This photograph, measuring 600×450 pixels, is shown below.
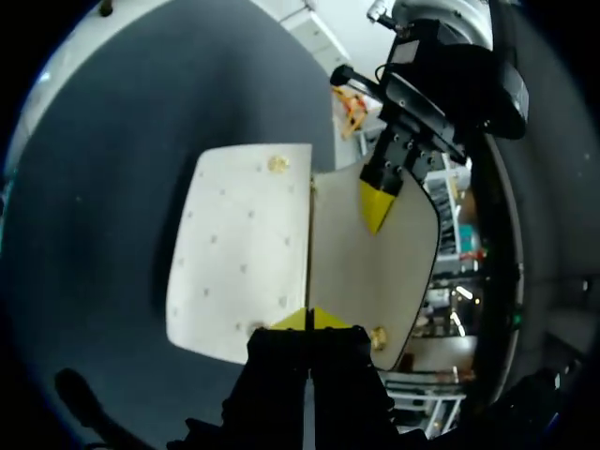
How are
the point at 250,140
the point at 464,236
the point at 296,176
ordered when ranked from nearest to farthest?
the point at 296,176 → the point at 250,140 → the point at 464,236

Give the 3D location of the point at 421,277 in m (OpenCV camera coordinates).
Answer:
(0.072, 0.028, 0.109)

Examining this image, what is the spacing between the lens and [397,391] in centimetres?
201.0

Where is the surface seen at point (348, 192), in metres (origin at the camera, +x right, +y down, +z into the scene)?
(0.039, -0.038, 0.184)

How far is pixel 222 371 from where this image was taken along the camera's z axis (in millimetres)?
225

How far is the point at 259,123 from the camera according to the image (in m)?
0.34

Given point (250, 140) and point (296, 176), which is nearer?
point (296, 176)

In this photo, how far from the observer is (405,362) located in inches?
147.33

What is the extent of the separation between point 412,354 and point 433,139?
5417mm

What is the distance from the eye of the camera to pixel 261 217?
158mm

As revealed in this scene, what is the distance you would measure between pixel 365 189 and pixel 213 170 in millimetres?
145

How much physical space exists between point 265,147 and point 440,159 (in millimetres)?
3200

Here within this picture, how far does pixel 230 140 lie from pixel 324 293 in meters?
0.28

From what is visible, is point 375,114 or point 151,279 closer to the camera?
point 151,279

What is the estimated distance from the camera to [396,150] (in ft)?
0.40

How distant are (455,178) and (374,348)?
2.99 meters

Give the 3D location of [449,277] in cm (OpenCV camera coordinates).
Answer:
(214.0, 67.8, 239.4)

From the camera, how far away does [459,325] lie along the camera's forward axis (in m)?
3.15

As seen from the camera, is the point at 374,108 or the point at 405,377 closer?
the point at 405,377

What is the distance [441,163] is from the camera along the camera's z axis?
2.38 metres

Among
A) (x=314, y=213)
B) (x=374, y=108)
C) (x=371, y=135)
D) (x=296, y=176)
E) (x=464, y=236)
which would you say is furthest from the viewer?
(x=371, y=135)

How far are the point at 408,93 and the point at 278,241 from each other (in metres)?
0.14

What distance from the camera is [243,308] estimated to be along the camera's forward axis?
142 millimetres
